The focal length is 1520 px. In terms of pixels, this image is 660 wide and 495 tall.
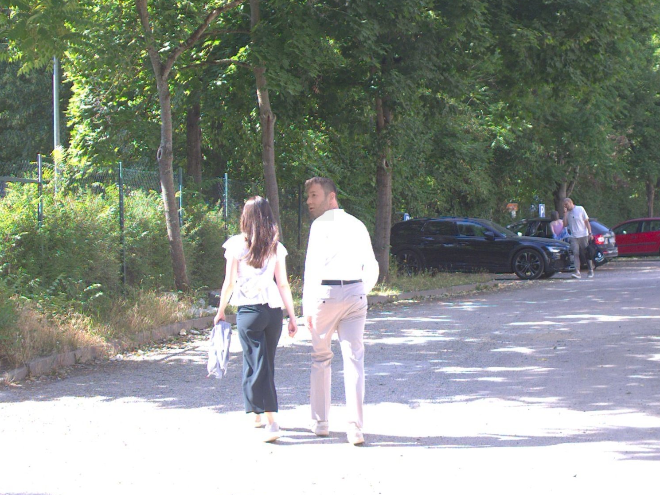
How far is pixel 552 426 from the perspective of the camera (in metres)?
10.9

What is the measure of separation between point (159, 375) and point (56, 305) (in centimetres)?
163

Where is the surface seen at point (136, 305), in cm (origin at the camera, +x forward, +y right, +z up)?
(1780, -227, -68)

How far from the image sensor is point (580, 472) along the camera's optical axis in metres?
9.01

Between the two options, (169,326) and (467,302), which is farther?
(467,302)

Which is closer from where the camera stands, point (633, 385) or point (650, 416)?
point (650, 416)

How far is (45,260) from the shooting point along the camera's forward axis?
17.0m

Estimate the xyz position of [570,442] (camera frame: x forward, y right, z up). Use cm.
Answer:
(1023, 162, -130)

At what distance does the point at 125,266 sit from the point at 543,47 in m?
11.2

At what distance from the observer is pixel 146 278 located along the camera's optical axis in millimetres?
21018

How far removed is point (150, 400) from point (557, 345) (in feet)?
18.6

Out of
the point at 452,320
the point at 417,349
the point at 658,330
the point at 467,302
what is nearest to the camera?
the point at 417,349

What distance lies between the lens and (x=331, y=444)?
10288 millimetres

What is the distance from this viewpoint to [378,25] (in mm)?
23644

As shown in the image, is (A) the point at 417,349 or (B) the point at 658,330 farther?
(B) the point at 658,330

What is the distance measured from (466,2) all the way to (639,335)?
8.85m

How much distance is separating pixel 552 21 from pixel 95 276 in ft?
40.0

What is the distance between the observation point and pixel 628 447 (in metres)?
9.91

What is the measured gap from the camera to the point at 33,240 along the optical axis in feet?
55.4

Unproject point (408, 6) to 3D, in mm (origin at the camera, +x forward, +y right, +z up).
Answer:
(23690, 1232, 3730)

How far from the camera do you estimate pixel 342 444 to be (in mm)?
10282

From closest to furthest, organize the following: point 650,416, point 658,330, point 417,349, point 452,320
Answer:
point 650,416
point 417,349
point 658,330
point 452,320

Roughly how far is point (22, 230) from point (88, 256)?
1503 mm
